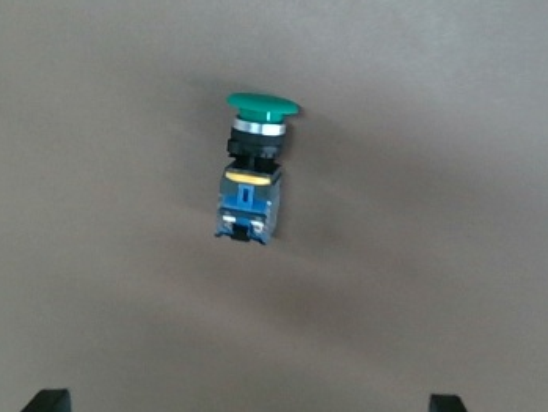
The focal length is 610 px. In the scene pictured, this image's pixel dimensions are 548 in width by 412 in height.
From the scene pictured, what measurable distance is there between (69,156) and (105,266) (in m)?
0.072

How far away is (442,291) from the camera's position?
0.357 meters

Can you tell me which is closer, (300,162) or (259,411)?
(300,162)

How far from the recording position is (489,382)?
36.7cm

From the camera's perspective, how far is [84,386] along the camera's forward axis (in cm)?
40.9

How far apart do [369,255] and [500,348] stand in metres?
0.097

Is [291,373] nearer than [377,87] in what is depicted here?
No

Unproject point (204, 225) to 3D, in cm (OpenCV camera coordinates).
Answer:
(-4.1, 1.2, 36.9)

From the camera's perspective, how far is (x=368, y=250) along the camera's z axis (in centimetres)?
35.8

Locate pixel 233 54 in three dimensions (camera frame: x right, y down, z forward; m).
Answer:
(-0.023, -0.086, 0.341)

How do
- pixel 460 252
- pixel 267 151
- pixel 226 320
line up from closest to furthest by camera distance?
pixel 267 151 < pixel 460 252 < pixel 226 320

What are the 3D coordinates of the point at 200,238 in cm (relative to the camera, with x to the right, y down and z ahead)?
(-4.5, 1.9, 37.2)

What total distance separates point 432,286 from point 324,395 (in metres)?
0.098

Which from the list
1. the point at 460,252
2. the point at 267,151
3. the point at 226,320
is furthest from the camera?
the point at 226,320

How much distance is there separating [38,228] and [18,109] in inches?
2.94

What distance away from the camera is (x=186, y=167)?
36.2cm

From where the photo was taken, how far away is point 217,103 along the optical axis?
1.147 ft

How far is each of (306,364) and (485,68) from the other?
0.674ft

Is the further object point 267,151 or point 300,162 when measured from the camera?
point 300,162

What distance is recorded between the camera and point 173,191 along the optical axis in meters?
0.367

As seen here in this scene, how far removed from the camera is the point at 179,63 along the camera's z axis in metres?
0.347

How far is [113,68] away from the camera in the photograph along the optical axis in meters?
0.353

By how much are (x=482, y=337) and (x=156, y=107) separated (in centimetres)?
23.6
